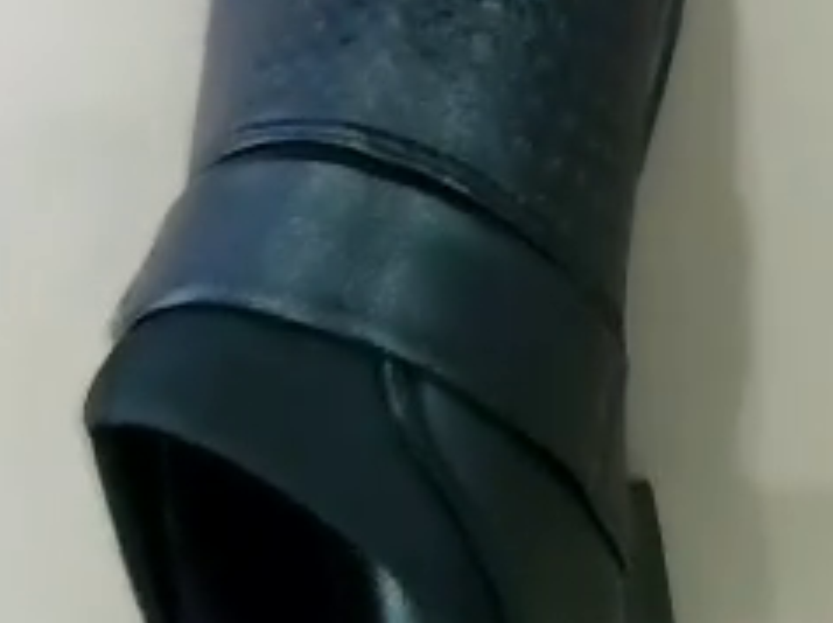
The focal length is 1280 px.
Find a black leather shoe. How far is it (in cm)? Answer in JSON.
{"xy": [390, 533], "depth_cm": 15.3}
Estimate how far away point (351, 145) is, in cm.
16.3
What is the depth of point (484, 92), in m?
0.166
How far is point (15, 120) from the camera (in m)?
0.291
